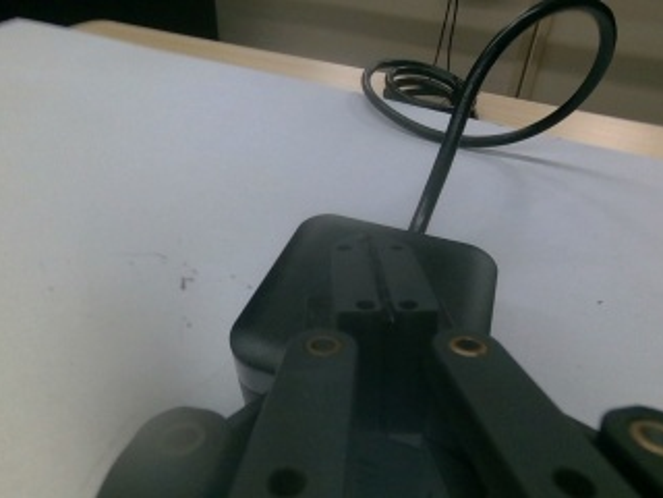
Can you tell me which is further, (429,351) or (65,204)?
(65,204)

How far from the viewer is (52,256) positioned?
21.2 centimetres

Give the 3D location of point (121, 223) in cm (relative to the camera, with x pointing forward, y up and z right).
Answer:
(23.1, 1.3, -10.9)

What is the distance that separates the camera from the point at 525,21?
0.656 feet

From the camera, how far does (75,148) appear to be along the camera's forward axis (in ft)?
0.946

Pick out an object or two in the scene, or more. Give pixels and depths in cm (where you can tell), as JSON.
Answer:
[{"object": "cable", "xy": [467, 98]}, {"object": "box", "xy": [463, 272], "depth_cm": 12.4}]

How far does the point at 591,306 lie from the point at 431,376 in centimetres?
15.2

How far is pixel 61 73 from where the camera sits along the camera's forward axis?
15.18 inches

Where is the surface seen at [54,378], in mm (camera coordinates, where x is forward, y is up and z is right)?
(162, -47, -101)

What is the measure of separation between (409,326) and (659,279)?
0.605 ft

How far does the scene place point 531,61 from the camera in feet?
4.102

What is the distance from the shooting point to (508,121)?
1.159ft

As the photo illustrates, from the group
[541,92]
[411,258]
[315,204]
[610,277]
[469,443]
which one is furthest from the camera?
[541,92]

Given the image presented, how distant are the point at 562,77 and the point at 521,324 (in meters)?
1.297

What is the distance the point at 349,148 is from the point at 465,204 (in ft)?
0.282

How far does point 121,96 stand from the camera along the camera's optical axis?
1.145 feet

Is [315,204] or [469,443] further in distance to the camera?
[315,204]

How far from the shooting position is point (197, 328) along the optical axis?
180mm
